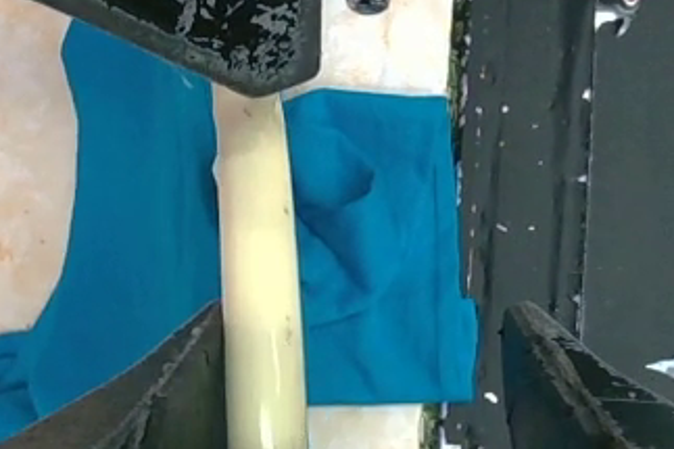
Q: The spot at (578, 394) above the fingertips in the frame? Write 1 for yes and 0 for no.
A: 0
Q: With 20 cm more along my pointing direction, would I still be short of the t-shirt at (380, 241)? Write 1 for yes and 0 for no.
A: 0
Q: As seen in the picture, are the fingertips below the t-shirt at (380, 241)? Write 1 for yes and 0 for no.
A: 1
